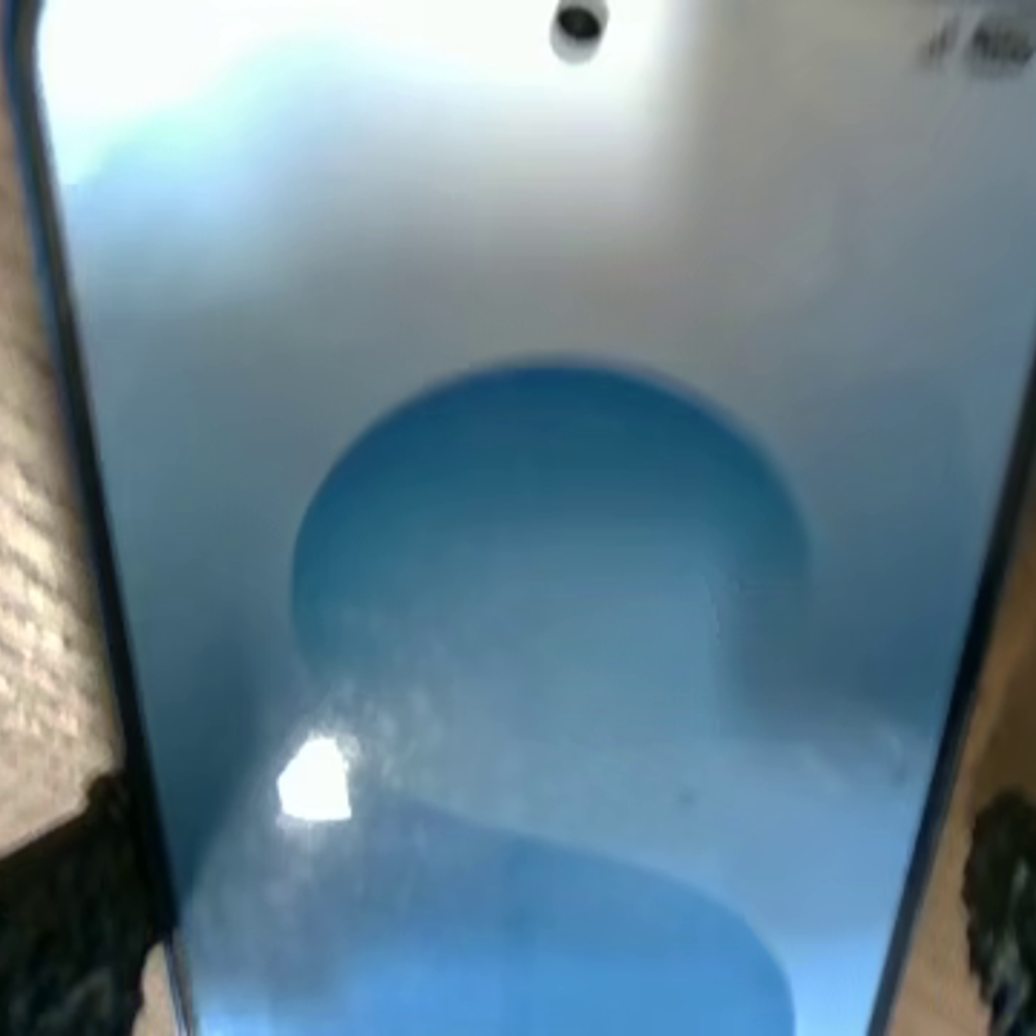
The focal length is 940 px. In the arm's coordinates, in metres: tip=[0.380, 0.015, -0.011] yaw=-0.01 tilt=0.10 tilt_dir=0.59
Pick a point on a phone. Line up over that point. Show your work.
Phone: at (565, 292)
Where the gripper would land: (558, 849)
Offset right in the picture ≈ -0.001 m
Offset up in the picture ≈ 0.057 m
Picture right, in the arm's axes = (cos(yaw), sin(yaw)) = (cos(-0.01), sin(-0.01)) = (1.000, -0.010)
Picture up, in the arm's axes = (-sin(yaw), cos(yaw)) = (0.010, 1.000)
Move = offset right × picture right + offset up × picture up = -0.001 × (1.000, -0.010) + 0.057 × (0.010, 1.000) = (0.000, 0.057) m
New position = tip + move = (0.380, 0.015) + (0.000, 0.057) = (0.380, 0.072) m
Distance to move = √(0.000² + 0.057²) = 0.057 m
Already lined up (within 0.02 m)? 0.057 ≥ 0.02, so no
